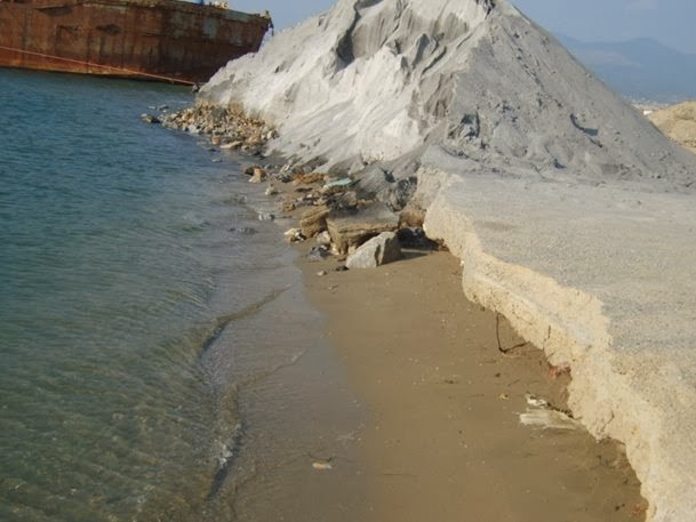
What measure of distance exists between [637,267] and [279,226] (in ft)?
17.8

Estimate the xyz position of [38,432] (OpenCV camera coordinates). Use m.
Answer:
(-1.83, 1.02, 4.71)

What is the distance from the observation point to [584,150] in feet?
37.2

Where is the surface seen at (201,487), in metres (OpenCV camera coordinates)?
(-0.79, 1.22, 4.24)

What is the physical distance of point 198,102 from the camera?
23.0m

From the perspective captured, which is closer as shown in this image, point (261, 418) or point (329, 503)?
point (329, 503)

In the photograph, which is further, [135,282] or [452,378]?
[135,282]

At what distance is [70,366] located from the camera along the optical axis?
5627mm

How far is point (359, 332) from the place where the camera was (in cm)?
646

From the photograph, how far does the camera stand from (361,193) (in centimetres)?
1093

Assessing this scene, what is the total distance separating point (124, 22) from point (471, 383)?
30.5m

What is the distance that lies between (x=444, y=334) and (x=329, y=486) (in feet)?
7.40

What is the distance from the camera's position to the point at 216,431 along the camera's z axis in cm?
485

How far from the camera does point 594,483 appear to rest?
405 cm

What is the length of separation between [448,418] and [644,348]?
1294 millimetres

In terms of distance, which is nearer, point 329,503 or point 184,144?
point 329,503

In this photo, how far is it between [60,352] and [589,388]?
12.4ft

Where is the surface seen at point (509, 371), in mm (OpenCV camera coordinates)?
(1140, 784, 5425)

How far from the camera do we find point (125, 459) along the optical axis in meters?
4.47

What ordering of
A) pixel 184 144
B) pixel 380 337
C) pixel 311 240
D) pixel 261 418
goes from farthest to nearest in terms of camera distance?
pixel 184 144 > pixel 311 240 > pixel 380 337 > pixel 261 418

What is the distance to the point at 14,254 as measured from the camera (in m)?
8.20

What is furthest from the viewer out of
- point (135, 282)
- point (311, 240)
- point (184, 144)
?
point (184, 144)

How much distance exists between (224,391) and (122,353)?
0.99 m
